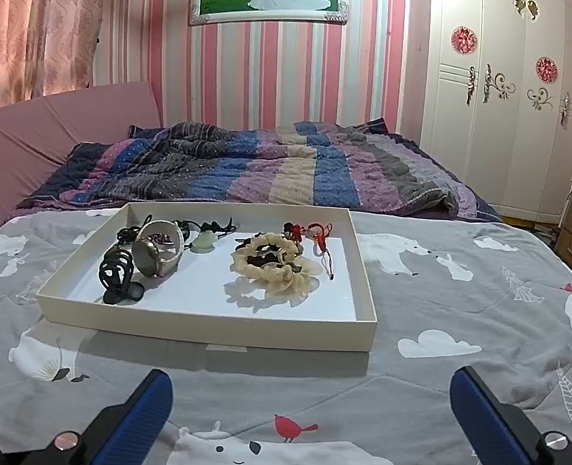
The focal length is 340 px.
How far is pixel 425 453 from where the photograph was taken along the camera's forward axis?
0.178 meters

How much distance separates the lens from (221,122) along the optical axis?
2.932 meters

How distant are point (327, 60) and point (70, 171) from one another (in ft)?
7.060

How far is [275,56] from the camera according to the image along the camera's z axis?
264.2 cm

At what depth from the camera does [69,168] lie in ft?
4.989

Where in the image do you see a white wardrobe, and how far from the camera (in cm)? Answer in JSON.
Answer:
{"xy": [496, 90], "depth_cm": 202.0}

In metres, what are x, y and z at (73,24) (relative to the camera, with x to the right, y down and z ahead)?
(-1.367, -1.373, 1.556)

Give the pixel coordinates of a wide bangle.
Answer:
[157,253]

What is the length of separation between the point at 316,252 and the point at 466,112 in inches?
91.22

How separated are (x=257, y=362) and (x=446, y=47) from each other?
8.187 feet

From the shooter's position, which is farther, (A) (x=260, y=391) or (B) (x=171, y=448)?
(A) (x=260, y=391)

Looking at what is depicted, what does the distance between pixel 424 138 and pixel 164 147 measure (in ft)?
5.738

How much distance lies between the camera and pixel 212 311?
31.3 cm

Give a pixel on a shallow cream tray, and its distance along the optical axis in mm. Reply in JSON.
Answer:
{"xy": [209, 330], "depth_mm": 266}

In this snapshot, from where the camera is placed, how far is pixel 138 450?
0.077 m

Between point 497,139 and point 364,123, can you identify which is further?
point 364,123

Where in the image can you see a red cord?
(322, 239)

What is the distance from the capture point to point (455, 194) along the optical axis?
1209 millimetres

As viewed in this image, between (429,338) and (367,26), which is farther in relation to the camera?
(367,26)

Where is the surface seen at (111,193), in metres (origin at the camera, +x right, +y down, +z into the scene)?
(-0.741, -0.180, 1.307)

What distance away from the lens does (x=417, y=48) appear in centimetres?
223.1
